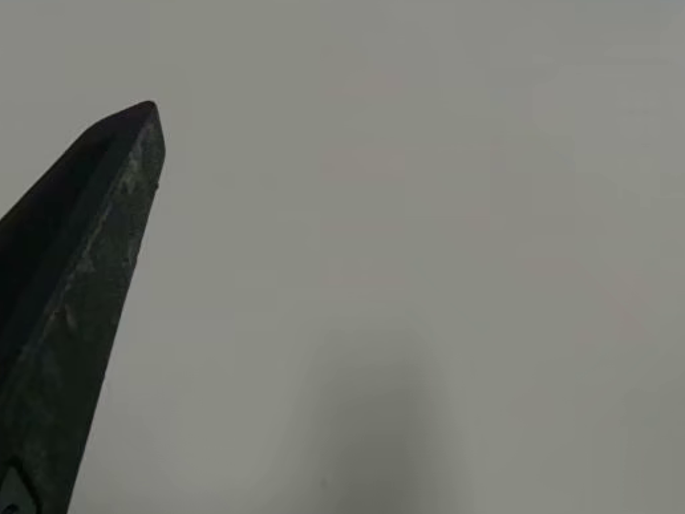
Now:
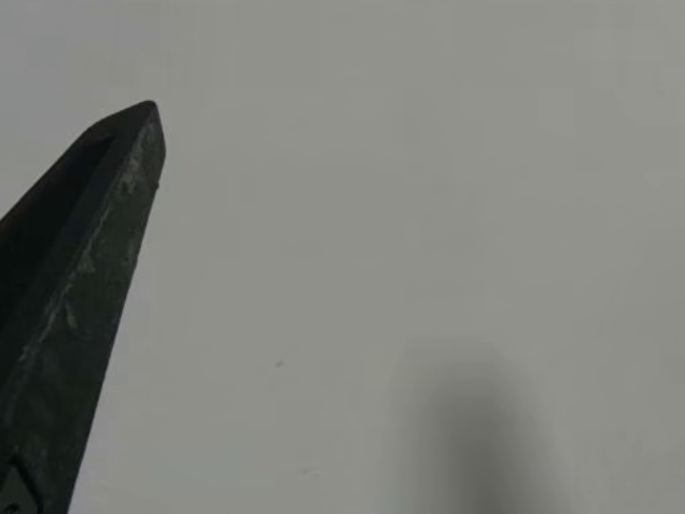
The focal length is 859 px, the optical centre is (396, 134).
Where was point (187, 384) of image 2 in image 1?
[236, 489]
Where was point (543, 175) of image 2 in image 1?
[551, 270]
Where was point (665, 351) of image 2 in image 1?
[654, 465]
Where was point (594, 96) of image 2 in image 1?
[600, 178]
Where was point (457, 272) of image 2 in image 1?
[471, 376]
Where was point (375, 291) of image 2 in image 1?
[397, 395]
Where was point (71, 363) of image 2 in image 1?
on the gripper
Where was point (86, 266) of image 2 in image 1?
on the gripper
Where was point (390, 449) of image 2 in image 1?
out of view
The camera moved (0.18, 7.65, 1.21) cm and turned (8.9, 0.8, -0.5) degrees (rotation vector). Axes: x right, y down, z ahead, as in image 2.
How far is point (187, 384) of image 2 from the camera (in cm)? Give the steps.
Match in image 1: (236, 489)
Lens distortion: small
Corrected for the turn = (236, 489) rotated by (-8.9, -0.8, 0.5) degrees = (206, 657)
Shift in y = 657 − 384 = 273 px
Pixels from centre = 657 − 134 = 523 px
Depth = (focal length × move down − pixels from centre × move ahead) ÷ shift = (859 × 7.65 − 523 × 1.21) ÷ 273 = (6571.35 − 632.83) ÷ 273 = 5938.52 ÷ 273 = 21.8 cm
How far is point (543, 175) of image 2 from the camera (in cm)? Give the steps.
Match in image 1: (551, 270)
Lens distortion: small
Corrected for the turn = (551, 270) rotated by (-8.9, -0.8, 0.5) degrees = (542, 412)
Shift in y = 412 − 175 = 237 px
Pixels from centre = 412 − 134 = 278 px
Depth = (focal length × move down − pixels from centre × move ahead) ÷ shift = (859 × 7.65 − 278 × 1.21) ÷ 237 = (6571.35 − 336.38) ÷ 237 = 6234.97 ÷ 237 = 26.3 cm
